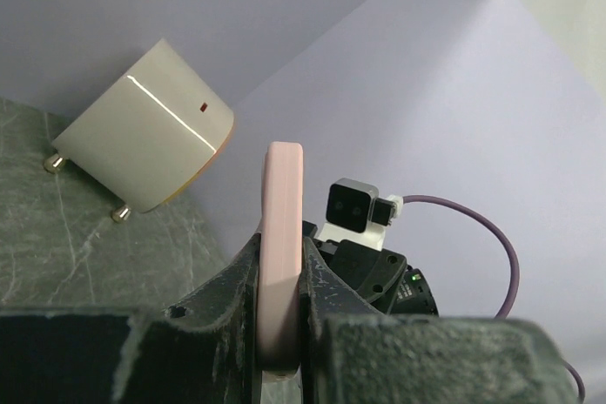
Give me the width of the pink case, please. 12 millimetres
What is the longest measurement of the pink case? 68 millimetres
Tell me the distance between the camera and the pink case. 107 millimetres
